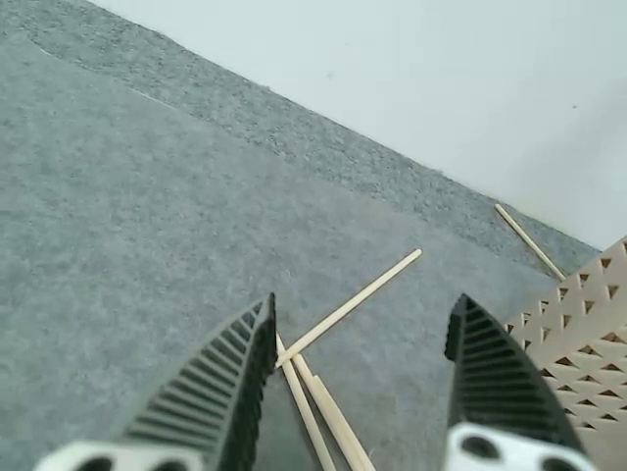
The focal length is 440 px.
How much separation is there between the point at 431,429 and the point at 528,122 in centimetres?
35.0

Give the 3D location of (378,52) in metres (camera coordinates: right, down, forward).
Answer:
(0.068, -0.165, 0.407)

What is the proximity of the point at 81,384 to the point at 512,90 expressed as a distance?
43.8cm

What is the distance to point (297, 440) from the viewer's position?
19.9 centimetres

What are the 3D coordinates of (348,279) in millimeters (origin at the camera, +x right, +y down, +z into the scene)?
(26, 27, 263)

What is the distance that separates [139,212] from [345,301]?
0.398 ft

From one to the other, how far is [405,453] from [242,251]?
0.132 meters

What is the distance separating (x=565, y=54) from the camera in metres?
0.404

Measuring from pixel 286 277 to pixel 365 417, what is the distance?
0.267ft

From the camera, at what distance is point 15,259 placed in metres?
0.185

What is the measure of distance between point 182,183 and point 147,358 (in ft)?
0.326

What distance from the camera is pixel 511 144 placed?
0.478m

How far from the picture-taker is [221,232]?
240 mm

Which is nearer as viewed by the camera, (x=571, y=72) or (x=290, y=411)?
(x=290, y=411)

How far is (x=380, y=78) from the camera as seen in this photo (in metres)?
0.419

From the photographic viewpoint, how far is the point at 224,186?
0.258m

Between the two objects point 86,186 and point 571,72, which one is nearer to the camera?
point 86,186

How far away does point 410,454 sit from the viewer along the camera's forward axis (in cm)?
22.6

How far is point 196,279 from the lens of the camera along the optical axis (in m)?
0.219

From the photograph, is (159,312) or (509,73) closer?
(159,312)

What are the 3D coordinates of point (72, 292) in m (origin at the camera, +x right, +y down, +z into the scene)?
(-0.099, 0.025, 0.189)
